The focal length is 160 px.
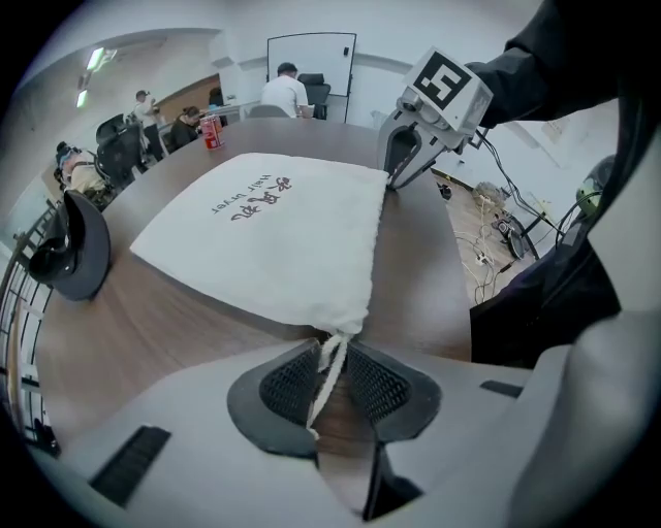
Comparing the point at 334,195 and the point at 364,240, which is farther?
the point at 334,195

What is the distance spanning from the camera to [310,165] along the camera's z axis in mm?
220

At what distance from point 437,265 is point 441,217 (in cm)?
10.2

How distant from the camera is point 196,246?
123 mm

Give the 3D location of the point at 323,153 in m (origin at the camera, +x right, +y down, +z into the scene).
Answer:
(-0.014, -0.226, 0.281)

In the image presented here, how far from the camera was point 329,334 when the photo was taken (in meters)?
0.114

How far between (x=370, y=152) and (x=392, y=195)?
0.613ft

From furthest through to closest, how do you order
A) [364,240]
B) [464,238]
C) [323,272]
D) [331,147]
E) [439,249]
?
[464,238] → [331,147] → [439,249] → [364,240] → [323,272]

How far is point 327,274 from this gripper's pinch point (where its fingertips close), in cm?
4.6

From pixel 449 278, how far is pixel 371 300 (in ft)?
0.316

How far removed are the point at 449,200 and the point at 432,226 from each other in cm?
231.0

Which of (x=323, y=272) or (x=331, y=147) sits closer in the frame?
(x=323, y=272)

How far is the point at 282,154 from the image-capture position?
10.53 inches

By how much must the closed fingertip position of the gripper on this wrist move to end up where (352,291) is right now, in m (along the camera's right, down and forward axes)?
(0.008, -0.032, 0.004)

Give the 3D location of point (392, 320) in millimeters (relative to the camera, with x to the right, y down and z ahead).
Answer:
(50, 46, 116)

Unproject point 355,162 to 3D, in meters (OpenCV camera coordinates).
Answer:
(0.048, -0.195, 0.269)

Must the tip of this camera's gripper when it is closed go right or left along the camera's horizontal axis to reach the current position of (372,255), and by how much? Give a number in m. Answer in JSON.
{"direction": "right", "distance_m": 0.029}

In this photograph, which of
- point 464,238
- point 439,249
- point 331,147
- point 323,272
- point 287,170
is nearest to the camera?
point 323,272

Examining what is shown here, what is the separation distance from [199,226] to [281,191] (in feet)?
0.335

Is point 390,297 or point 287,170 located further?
point 287,170

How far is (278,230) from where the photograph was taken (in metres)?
0.140

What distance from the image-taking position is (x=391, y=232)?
170 mm

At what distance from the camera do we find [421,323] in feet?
0.378

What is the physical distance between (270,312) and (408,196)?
246 mm

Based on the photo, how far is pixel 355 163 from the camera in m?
0.267

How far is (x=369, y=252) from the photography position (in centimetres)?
13.7
